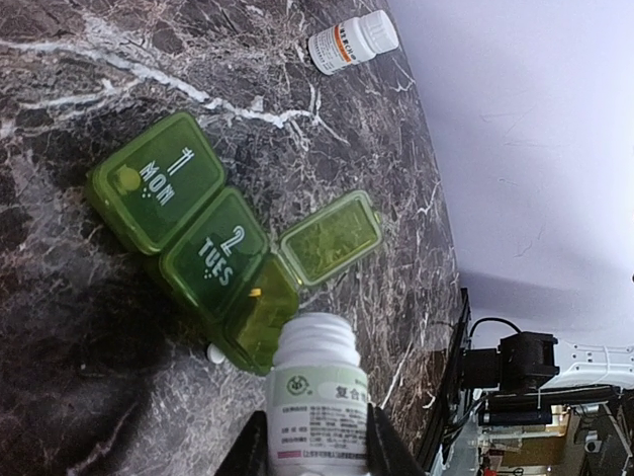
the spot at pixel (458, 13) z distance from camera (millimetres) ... 510
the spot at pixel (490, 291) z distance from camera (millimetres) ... 645
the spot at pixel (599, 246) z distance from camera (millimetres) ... 513
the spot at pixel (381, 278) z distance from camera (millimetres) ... 273
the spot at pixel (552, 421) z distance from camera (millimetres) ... 619
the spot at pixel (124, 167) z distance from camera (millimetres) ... 78
